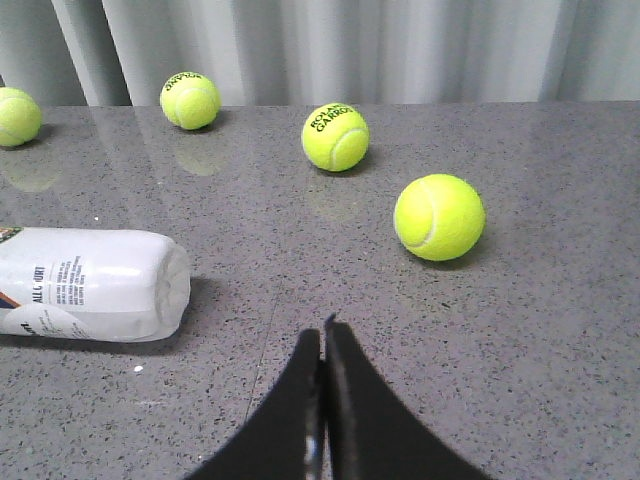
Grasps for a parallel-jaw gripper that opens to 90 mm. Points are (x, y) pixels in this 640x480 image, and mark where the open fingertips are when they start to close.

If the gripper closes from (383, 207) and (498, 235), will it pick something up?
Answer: Yes

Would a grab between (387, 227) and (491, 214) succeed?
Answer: Yes

